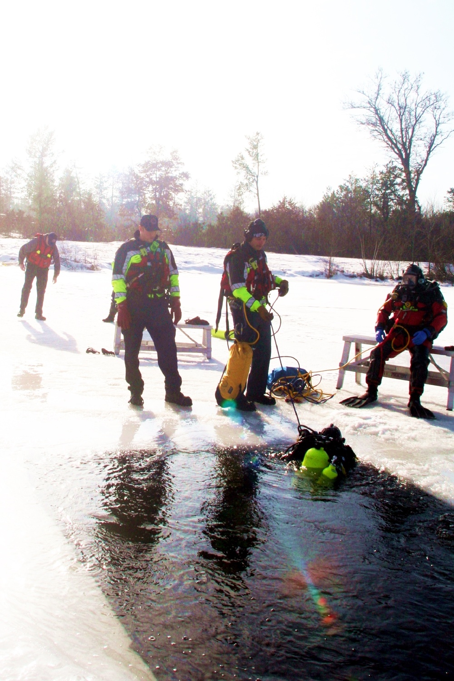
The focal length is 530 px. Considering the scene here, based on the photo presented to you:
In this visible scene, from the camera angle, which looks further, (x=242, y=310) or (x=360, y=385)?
(x=360, y=385)

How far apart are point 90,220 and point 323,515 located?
118ft

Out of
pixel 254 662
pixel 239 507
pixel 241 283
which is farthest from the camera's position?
pixel 241 283

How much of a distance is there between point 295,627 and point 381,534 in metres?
0.96

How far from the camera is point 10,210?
1503 inches

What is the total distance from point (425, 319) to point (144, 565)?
4.07m

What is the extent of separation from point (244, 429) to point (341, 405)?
1.38 meters

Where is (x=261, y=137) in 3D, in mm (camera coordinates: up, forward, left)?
(14709, 38594, -2487)

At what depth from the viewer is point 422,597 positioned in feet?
7.66

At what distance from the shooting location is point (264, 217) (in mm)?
35000

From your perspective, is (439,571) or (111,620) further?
(439,571)

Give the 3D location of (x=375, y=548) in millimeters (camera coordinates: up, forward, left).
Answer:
(-1066, 2730, -761)

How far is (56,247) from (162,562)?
9.06 m

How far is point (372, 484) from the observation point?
11.6ft

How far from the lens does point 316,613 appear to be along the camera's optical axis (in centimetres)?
219

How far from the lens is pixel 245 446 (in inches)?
165

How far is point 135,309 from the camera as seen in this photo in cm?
509

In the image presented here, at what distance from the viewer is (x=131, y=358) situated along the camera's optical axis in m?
5.21

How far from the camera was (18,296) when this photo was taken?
13305 millimetres

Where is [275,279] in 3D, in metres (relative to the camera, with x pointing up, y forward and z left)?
(0.61, 5.32, -0.48)

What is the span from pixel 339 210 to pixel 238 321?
30.4 metres

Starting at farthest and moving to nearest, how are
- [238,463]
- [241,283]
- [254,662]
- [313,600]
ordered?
[241,283]
[238,463]
[313,600]
[254,662]

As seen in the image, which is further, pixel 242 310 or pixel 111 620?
pixel 242 310
